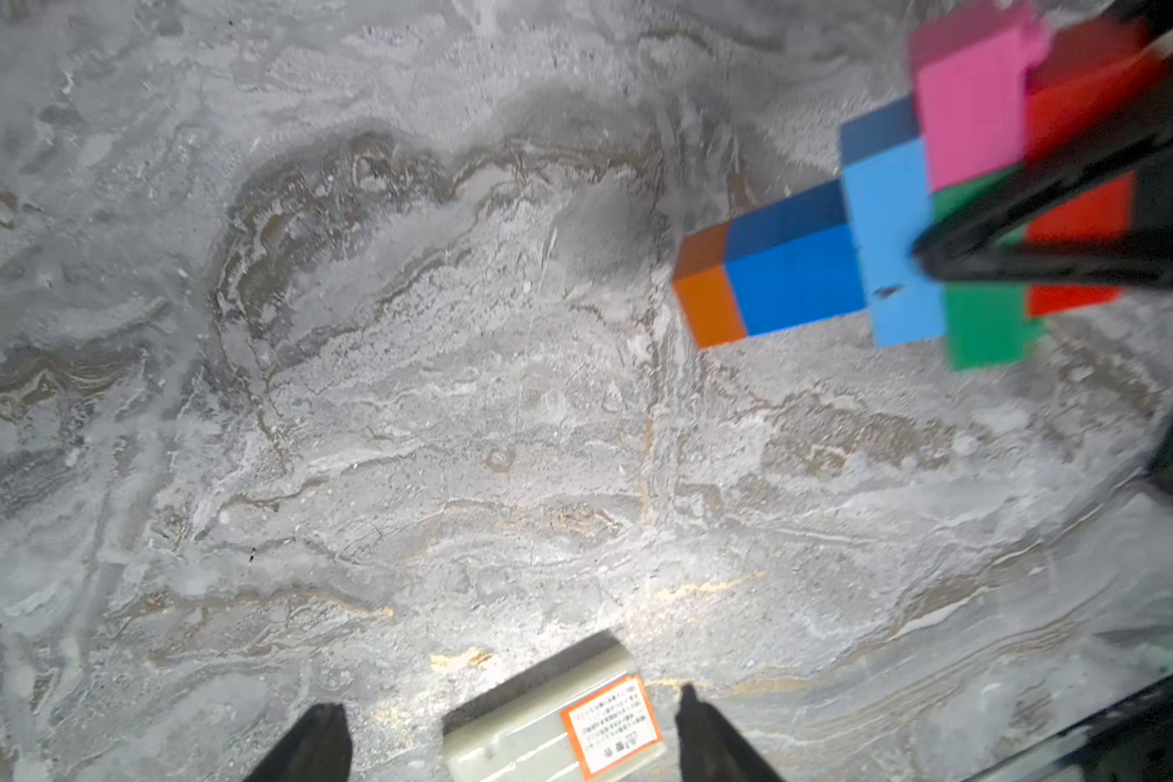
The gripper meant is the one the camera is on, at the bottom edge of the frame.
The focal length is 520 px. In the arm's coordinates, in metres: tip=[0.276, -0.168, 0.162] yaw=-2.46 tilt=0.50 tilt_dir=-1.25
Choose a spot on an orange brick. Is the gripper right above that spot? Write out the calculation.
Orange brick: at (699, 279)
Spot straight below the gripper: (454, 556)
Gap right in the picture ≈ 0.088 m
Gap up in the picture ≈ 0.108 m
Picture right, in the arm's axes = (cos(yaw), sin(yaw)) = (cos(-2.46), sin(-2.46)) = (-0.777, -0.630)
Picture up, in the arm's axes = (-sin(yaw), cos(yaw)) = (0.630, -0.777)
Move = gap right × picture right + gap up × picture up = 0.088 × (-0.777, -0.630) + 0.108 × (0.630, -0.777) = (0.000, -0.139) m
Target = tip + move = (0.276, -0.168) + (0.000, -0.139) = (0.276, -0.307) m
Distance to move = √(0.000² + (-0.139)²) = 0.139 m
Lined up (within 0.02 m)? 0.139 ≥ 0.02, so no
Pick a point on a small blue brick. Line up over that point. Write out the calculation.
Small blue brick: at (885, 182)
Spot straight below the gripper: (454, 556)
Gap right in the picture ≈ 0.124 m
Gap up in the picture ≈ 0.124 m
Picture right, in the arm's axes = (cos(yaw), sin(yaw)) = (cos(-2.46), sin(-2.46)) = (-0.777, -0.630)
Picture up, in the arm's axes = (-sin(yaw), cos(yaw)) = (0.630, -0.777)
Move = gap right × picture right + gap up × picture up = 0.124 × (-0.777, -0.630) + 0.124 × (0.630, -0.777) = (-0.018, -0.174) m
Target = tip + move = (0.276, -0.168) + (-0.018, -0.174) = (0.258, -0.342) m
Distance to move = √((-0.018)² + (-0.174)²) = 0.175 m
Lined up to begin with (within 0.02 m)? 0.175 ≥ 0.02, so no
